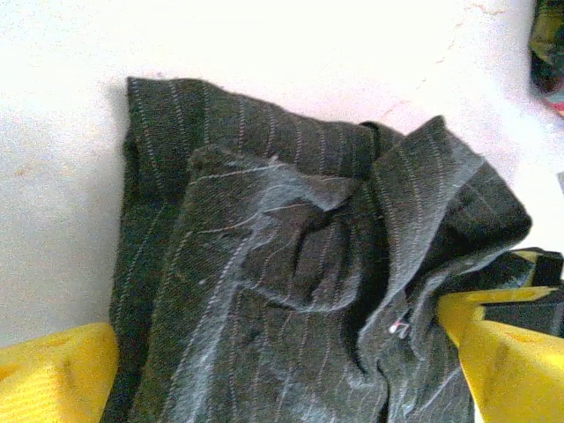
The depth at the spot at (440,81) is 23.7 centimetres.
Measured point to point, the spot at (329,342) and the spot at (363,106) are 12.3 centimetres apart.
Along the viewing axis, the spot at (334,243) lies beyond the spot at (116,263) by 4.1 centimetres.
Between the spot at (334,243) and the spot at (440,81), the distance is 15.8 centimetres.
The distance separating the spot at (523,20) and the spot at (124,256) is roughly 38.6 centimetres.
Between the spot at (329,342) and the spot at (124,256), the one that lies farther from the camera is the spot at (329,342).
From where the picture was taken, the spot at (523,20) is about 31.2 centimetres away.
